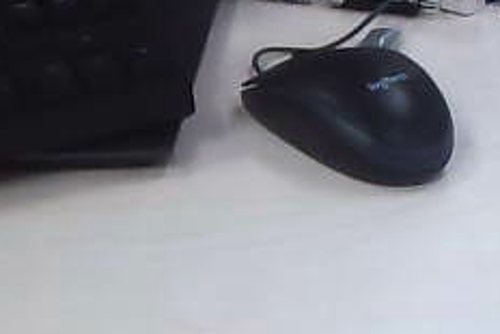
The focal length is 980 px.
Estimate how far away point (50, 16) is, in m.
0.435
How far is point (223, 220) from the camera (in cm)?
38.7
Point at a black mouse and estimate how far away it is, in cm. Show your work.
Pixel: (358, 108)
Opposite edges: (255, 116), (451, 116)
Size in pixels = 451 - 255 = 196 px
Actual size ~ 8.8 cm
Distance = focal length * actual size / size in pixels = 980 * 8.8 / 196 = 44.0 cm
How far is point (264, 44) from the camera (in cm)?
52.4
